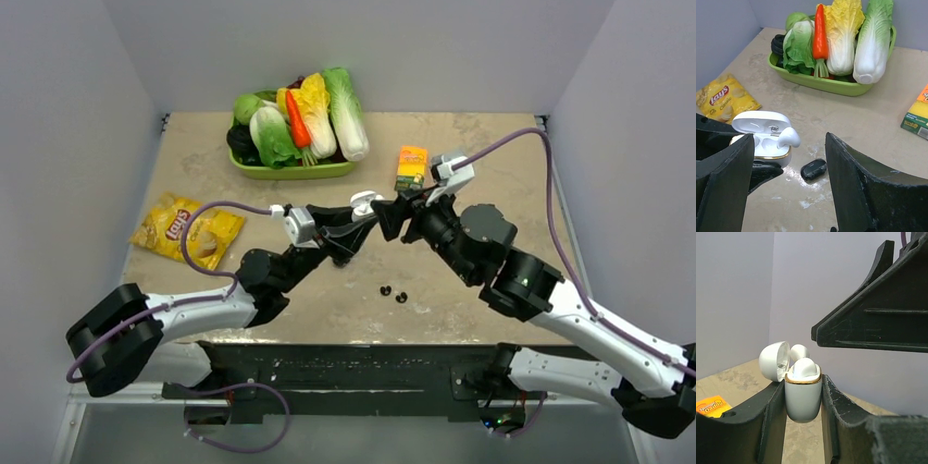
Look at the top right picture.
Input: What is the projected distance from the fingertips to the charging case at (760, 124) along the approach direction (m)?
Output: 0.021 m.
Input: I need to line up with the charging case at (760, 124). How far sideways (m)?
Output: Left: 0.025 m.
